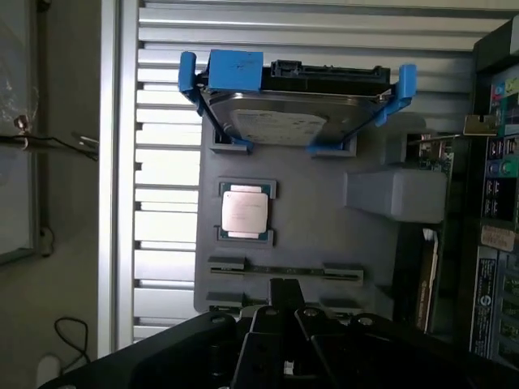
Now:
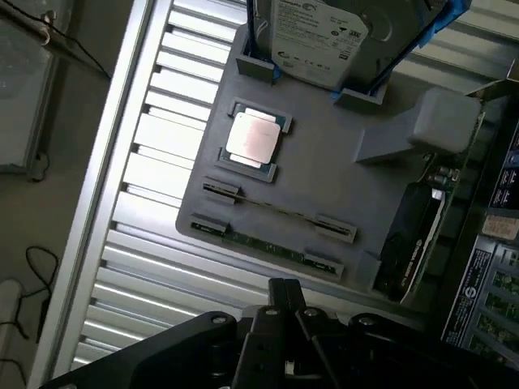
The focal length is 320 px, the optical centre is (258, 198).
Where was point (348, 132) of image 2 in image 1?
[331, 180]
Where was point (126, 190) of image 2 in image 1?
[139, 285]
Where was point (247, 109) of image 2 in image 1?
[232, 186]
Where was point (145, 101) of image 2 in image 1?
[135, 199]
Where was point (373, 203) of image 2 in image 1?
[372, 239]
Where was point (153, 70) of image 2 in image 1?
[135, 169]
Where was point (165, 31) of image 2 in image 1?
[136, 130]
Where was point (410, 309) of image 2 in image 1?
[434, 327]
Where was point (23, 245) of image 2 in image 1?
[50, 321]
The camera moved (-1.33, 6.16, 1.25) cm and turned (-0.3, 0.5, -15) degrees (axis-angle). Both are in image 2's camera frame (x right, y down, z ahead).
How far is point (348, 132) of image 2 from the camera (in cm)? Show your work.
Match in image 1: (331, 180)
Lens distortion: small
With the camera's turn undone = (331, 180) rotated by (0.3, -0.5, 15) degrees = (330, 197)
Disparity in y = 197 - 132 = 65 px
Pixels from centre = 197 - 198 = -1 px
Depth = (focal length × move down - pixels from centre × move ahead) / disparity = (320 × 6.16 - (-1) × 1.25) / 65 = (1971.2 - (-1.25)) / 65 = 1972.45 / 65 = 30.3 cm
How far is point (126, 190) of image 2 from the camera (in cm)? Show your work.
Match in image 1: (139, 285)
Lens distortion: small
With the camera's turn undone = (139, 285) rotated by (0.3, -0.5, 15) degrees = (118, 249)
Disparity in y = 249 - 190 = 59 px
Pixels from centre = 249 - 198 = 51 px
Depth = (focal length × move down - pixels from centre × move ahead) / disparity = (320 × 6.16 - 51 × 1.25) / 59 = (1971.2 - 63.75) / 59 = 1907.45 / 59 = 32.3 cm
